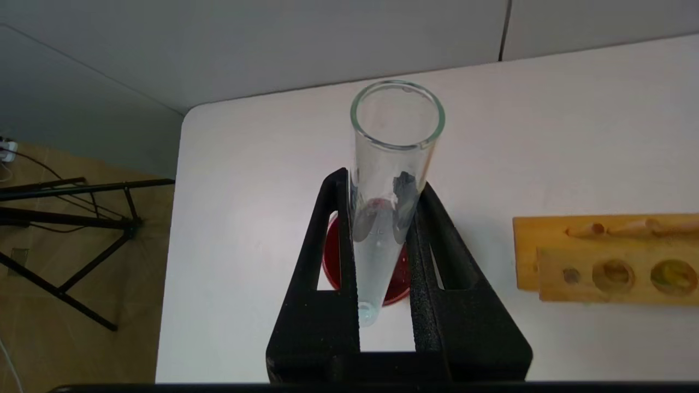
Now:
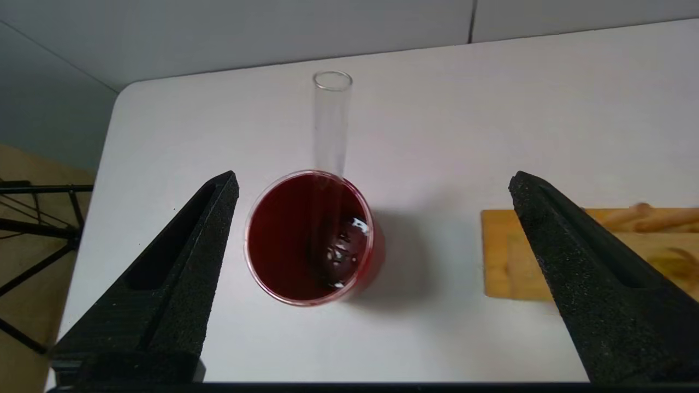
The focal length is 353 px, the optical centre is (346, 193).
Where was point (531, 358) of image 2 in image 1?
[558, 341]
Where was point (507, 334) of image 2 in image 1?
[537, 321]
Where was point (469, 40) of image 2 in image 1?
[500, 58]
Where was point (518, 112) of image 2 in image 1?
[546, 124]
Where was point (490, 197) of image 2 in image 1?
[521, 204]
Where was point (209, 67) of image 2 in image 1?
[262, 91]
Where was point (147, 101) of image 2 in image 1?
[209, 123]
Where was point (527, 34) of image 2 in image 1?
[554, 50]
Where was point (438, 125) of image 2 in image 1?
[472, 139]
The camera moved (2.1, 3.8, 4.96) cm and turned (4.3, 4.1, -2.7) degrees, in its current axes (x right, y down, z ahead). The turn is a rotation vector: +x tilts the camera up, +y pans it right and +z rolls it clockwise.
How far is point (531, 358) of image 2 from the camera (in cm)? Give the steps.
In image 1: (558, 341)
Lens distortion: small
Without the rotation = (558, 341) rotated by (-4.3, -4.1, 2.7) degrees = (524, 376)
Disparity in y = 376 - 358 = 18 px
Pixels from centre = 376 - 193 = 183 px
Depth = (focal length × move down - pixels from centre × move ahead) / disparity = (353 × 3.8 - 183 × 4.96) / 18 = (1341.4 - 907.68) / 18 = 433.72 / 18 = 24.1 cm
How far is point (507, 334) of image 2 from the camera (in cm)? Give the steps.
In image 1: (537, 321)
Lens distortion: small
Without the rotation = (537, 321) rotated by (-4.3, -4.1, 2.7) degrees = (504, 355)
Disparity in y = 355 - 334 = 21 px
Pixels from centre = 355 - 193 = 162 px
Depth = (focal length × move down - pixels from centre × move ahead) / disparity = (353 × 3.8 - 162 × 4.96) / 21 = (1341.4 - 803.52) / 21 = 537.88 / 21 = 25.6 cm
